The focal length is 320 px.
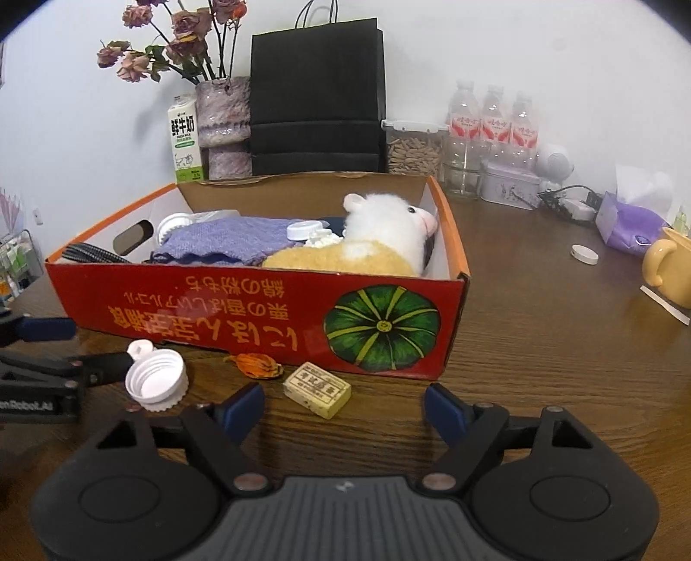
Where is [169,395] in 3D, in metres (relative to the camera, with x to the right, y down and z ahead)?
(-0.102, 0.048, 0.161)

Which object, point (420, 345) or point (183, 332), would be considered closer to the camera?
point (420, 345)

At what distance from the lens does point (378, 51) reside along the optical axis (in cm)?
40.8

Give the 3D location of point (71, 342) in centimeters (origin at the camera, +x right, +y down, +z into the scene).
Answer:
(-24.9, 2.8, 20.9)

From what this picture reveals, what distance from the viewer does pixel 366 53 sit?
0.412m

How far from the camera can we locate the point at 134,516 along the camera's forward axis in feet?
0.123

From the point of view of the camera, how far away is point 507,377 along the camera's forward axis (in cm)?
18.4

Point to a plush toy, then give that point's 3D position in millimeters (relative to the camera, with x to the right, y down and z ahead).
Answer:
(380, 233), at (21, -47, 192)

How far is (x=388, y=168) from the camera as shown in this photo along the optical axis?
0.541 meters

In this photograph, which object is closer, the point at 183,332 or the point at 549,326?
the point at 183,332

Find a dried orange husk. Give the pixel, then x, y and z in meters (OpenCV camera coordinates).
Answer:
(259, 365), at (-0.051, 0.032, 0.182)

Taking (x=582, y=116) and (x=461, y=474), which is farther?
(x=582, y=116)

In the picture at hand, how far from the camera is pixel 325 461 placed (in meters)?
0.143

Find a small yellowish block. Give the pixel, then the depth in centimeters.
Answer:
(318, 389), 16.6 centimeters

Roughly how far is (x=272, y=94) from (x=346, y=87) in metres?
0.143

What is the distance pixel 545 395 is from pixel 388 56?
64.6 centimetres

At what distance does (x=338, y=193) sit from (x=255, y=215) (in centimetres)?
10.8

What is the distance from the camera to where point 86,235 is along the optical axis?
0.228 meters

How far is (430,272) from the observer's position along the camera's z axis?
0.204 m

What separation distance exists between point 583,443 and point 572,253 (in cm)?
36.9
